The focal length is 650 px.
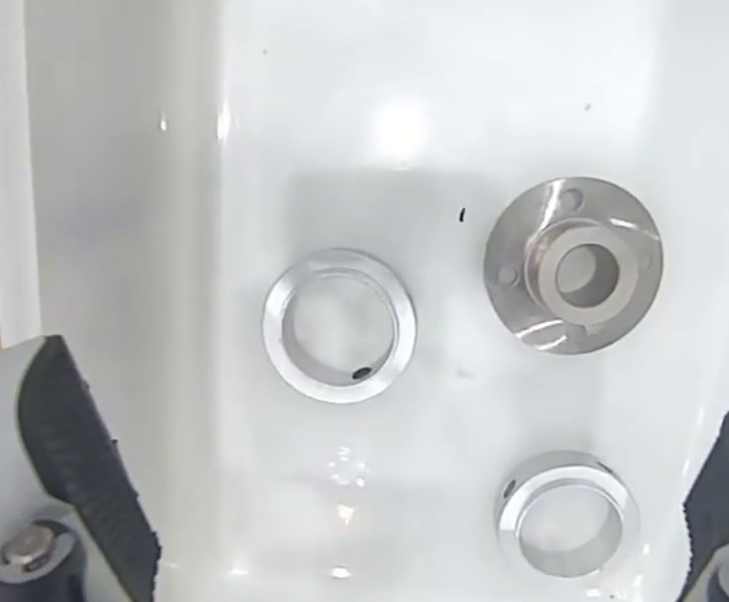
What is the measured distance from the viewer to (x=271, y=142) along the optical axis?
0.693 ft

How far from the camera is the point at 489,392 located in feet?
0.724

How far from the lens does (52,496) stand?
84 mm

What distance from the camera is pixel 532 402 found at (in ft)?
0.723

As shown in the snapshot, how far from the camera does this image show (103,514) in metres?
0.094

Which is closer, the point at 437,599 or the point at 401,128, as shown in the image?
the point at 401,128

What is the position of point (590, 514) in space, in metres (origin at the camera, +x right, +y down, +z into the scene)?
(0.081, 0.076, 0.219)

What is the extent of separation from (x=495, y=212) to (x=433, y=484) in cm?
9.8

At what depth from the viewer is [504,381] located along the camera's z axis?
220 millimetres

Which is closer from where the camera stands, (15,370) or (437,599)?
(15,370)

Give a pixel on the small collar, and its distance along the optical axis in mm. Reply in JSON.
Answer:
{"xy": [566, 512], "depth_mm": 220}

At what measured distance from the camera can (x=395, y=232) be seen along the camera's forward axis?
8.41 inches

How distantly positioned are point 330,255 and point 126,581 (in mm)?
133

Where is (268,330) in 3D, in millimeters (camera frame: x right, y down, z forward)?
(-31, 10, 210)

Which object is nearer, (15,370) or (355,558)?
(15,370)

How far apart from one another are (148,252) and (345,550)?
12.8 cm

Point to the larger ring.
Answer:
(339,321)

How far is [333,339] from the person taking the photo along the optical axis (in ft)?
0.721

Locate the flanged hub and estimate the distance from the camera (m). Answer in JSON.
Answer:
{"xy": [572, 286], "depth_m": 0.191}

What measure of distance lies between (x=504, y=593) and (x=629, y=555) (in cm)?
5.0
